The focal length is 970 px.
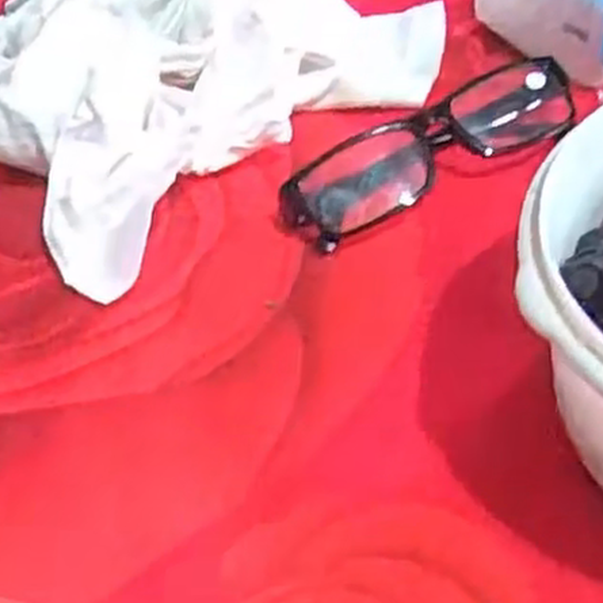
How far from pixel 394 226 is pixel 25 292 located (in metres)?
0.147

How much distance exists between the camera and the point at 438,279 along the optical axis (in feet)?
1.192

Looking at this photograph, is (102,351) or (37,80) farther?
(37,80)

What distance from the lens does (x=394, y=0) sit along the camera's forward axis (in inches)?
20.51

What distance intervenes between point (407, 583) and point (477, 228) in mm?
148

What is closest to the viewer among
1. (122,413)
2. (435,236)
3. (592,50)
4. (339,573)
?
(339,573)

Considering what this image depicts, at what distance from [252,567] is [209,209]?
6.66 inches

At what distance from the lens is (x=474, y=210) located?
1.251ft

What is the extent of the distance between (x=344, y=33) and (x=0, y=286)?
20.8 cm

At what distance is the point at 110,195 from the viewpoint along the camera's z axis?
0.402m

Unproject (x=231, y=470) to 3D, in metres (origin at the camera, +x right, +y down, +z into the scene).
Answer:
(-0.023, 0.055, 0.319)

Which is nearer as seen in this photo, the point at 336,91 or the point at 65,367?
the point at 65,367

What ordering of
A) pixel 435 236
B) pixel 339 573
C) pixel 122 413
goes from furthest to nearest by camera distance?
pixel 435 236 → pixel 122 413 → pixel 339 573

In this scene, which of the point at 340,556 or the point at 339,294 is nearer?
the point at 340,556

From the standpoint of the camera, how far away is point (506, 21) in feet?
1.493

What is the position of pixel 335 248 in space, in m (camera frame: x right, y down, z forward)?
(0.013, -0.021, 0.380)

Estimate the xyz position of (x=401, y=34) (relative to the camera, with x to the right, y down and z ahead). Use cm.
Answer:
(5.1, -13.5, 48.3)

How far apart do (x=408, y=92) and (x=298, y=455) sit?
0.654ft

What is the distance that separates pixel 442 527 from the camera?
292 millimetres

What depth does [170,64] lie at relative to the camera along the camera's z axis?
430 millimetres

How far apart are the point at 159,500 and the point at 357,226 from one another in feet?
0.434

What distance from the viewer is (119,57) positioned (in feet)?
1.408

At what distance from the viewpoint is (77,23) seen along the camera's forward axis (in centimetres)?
45.8
